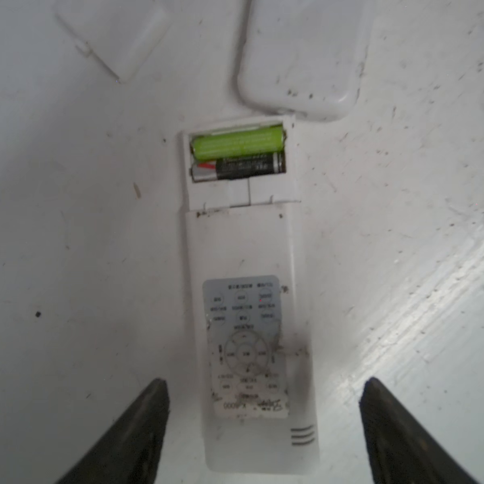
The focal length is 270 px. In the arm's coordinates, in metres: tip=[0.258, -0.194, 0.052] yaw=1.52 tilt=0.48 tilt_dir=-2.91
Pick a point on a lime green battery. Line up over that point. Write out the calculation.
Lime green battery: pixel (263, 140)
Where the gripper would land: (270, 354)
Error right in the picture ≈ -0.002 m
Error up in the picture ≈ 0.090 m
Picture right, in the arm's axes = (cos(yaw), sin(yaw)) = (cos(1.52), sin(1.52)) = (0.051, 0.999)
Picture up, in the arm's axes = (-sin(yaw), cos(yaw)) = (-0.999, 0.051)
Move = error right × picture right + error up × picture up = -0.002 × (0.051, 0.999) + 0.090 × (-0.999, 0.051) = (-0.090, 0.003) m
Goal = tip + move = (0.258, -0.194) + (-0.090, 0.003) = (0.168, -0.191) m
Length of the move = √((-0.090)² + 0.003²) = 0.090 m
Lined up before moving (within 0.02 m)? 0.090 ≥ 0.02, so no
